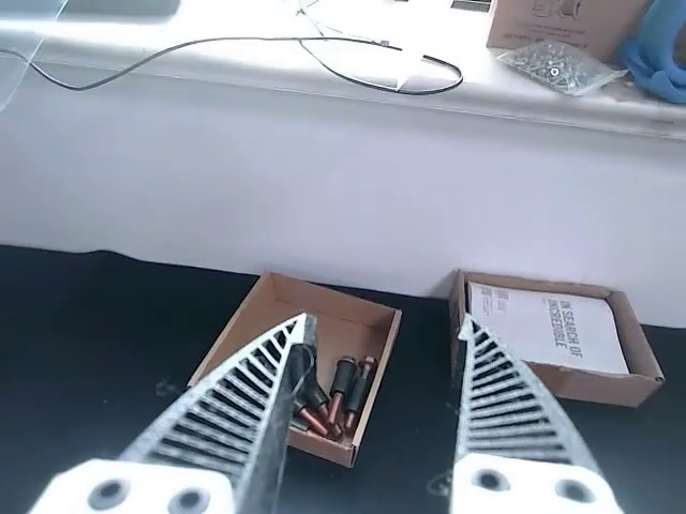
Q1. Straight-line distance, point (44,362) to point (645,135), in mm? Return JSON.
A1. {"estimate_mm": 574}

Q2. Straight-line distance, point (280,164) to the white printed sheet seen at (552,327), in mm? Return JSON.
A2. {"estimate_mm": 315}

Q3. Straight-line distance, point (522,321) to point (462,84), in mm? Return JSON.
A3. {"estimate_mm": 257}

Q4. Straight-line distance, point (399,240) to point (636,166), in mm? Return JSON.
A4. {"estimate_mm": 227}

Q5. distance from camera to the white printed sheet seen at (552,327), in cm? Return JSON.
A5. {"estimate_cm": 48.8}

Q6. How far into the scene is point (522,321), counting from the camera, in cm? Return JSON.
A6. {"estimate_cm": 49.2}

